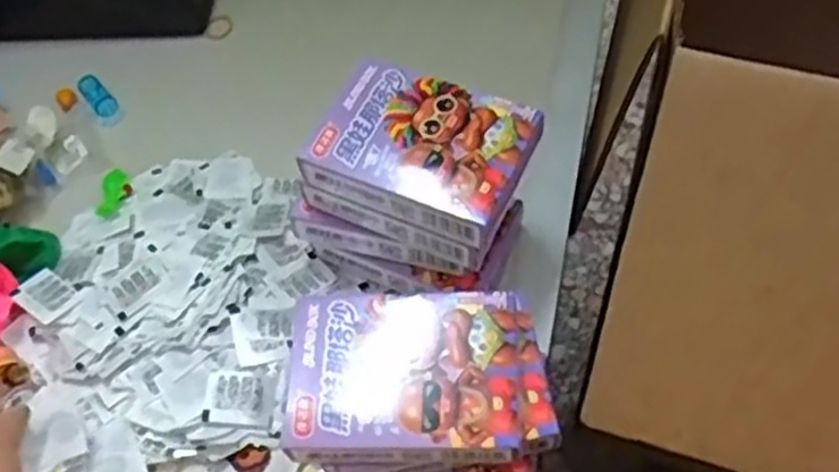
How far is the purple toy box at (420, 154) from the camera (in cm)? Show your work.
Endpoints: (328, 111), (518, 184)
Real size ≈ 9.2 cm
Size in the image = sqrt((518 - 328)^2 + (184 - 111)^2) = 204 px
Focal length ≈ 840 px
Depth = focal length * real size / size in the image = 840 * 9.2 / 204 = 37.9 cm
